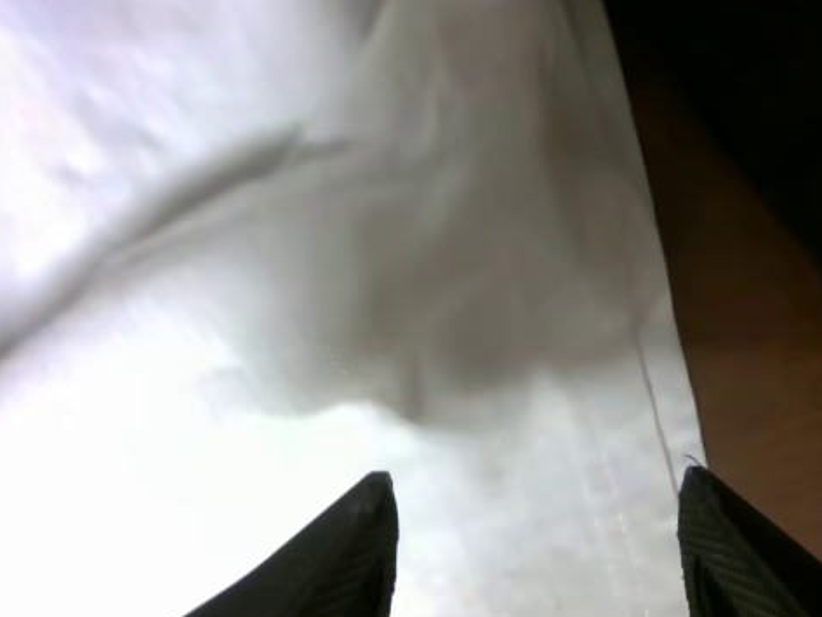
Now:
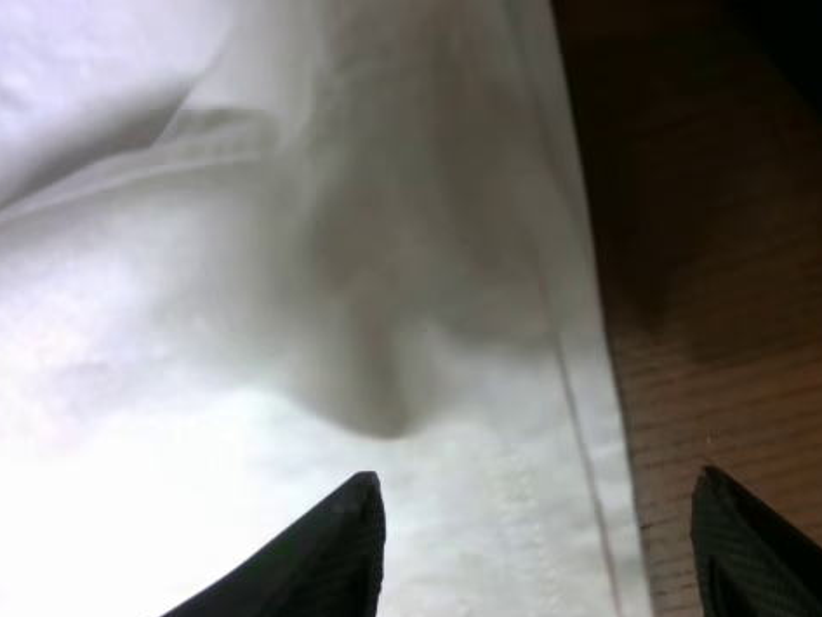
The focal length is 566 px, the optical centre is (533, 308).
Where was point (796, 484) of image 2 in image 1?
hidden
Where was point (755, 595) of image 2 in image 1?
on the gripper
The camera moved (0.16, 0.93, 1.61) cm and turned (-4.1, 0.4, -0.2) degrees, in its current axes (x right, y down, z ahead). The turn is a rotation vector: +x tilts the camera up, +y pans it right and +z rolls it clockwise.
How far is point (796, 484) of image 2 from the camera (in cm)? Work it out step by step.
Match in image 1: hidden, so can't triangulate
Depth ≈ 13.0 cm
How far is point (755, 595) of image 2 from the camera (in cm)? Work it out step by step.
Match in image 1: it moves with the camera, so can't triangulate
Depth ≈ 7.2 cm
